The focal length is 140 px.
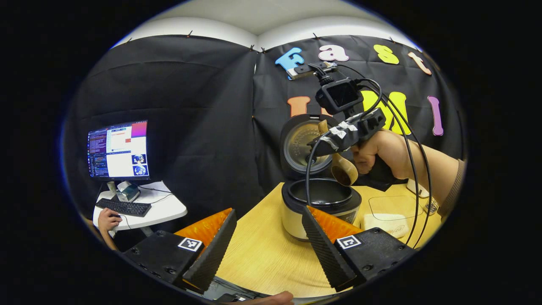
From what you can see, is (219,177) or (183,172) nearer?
(183,172)

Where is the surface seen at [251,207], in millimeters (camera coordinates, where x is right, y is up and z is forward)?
(-153, -492, 997)

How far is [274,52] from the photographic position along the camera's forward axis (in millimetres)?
845

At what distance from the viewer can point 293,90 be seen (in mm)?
824

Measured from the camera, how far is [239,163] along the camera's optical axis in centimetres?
92.3

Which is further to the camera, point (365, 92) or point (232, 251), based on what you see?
point (365, 92)

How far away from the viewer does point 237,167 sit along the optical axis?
918mm

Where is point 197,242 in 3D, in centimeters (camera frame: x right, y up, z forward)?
(-5.0, -6.9, 6.2)

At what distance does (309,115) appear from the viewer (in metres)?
0.377

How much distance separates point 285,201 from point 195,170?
0.674m

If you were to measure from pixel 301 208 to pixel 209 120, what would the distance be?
2.572ft

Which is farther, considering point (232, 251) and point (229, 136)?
point (229, 136)

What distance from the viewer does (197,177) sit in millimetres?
766

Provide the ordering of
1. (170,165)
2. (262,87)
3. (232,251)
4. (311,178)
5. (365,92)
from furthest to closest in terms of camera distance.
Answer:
1. (262,87)
2. (170,165)
3. (365,92)
4. (311,178)
5. (232,251)

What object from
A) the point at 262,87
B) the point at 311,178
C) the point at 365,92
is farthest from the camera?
the point at 262,87

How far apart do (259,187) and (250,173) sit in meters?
0.162

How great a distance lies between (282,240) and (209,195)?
0.680 meters

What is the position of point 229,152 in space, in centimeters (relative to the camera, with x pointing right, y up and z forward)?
(-27.5, 1.0, 88.0)

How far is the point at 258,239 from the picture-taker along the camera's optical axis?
1.018 ft

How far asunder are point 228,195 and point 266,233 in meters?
0.625

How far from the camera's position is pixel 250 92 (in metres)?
0.936

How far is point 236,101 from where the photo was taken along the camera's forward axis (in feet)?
2.875

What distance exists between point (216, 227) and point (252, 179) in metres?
0.909
